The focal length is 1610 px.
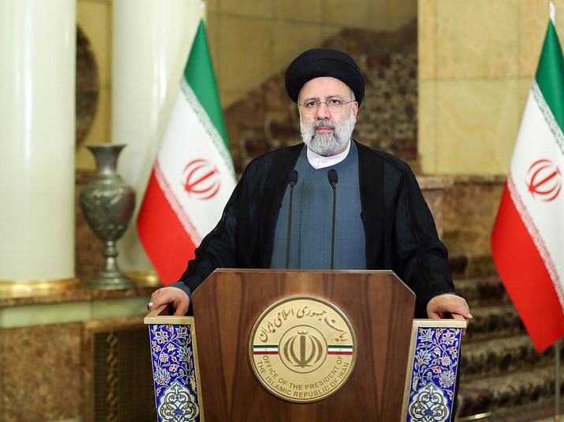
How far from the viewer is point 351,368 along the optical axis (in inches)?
156

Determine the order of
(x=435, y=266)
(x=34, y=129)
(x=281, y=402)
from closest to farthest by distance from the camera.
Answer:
(x=281, y=402), (x=435, y=266), (x=34, y=129)

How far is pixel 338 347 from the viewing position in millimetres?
3954

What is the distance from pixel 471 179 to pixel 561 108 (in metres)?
4.59

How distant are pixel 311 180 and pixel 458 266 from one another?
287 inches

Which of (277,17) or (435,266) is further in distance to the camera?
(277,17)

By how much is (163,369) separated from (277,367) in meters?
0.51

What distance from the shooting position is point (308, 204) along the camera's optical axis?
5281 mm

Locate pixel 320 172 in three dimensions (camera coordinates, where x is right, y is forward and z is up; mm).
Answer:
(129, 5441, 131)

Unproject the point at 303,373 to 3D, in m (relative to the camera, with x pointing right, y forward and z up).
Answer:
(0.05, 3.96, -0.40)

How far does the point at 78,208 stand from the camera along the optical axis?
12.7 meters

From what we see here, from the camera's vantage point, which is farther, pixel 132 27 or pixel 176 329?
pixel 132 27

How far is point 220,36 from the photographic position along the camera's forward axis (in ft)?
57.8

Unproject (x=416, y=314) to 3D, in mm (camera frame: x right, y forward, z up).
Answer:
(411, 4908, -317)

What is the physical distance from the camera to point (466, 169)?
13.7 m

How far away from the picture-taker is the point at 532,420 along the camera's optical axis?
32.2ft

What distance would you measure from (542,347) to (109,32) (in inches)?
261

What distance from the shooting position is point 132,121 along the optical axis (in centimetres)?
929

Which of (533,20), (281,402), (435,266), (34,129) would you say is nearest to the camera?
(281,402)

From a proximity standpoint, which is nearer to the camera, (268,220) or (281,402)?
(281,402)

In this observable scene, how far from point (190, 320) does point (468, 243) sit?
9187 millimetres

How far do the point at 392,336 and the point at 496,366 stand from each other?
690cm

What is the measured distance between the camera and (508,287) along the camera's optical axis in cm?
859
